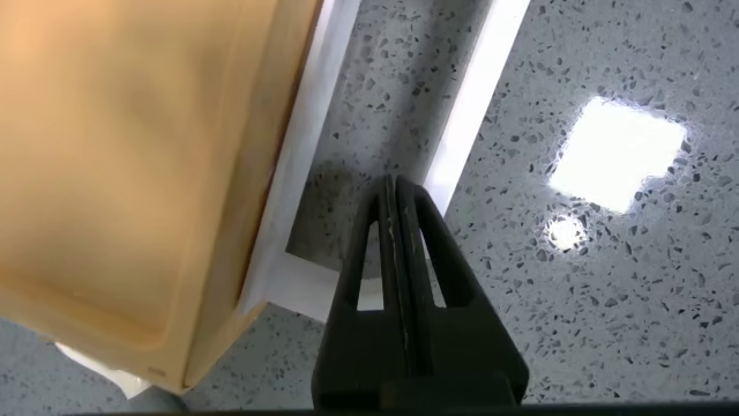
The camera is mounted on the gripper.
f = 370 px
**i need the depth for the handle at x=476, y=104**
It's roughly 12 cm from the lens.

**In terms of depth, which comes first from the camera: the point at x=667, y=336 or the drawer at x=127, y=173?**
The drawer at x=127, y=173 is closest.

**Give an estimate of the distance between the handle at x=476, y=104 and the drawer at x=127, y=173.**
~11 cm

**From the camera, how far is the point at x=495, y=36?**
Roughly 11 cm from the viewpoint.

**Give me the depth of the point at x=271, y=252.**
It's roughly 13 cm from the lens.

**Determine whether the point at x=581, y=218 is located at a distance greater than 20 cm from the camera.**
Nope

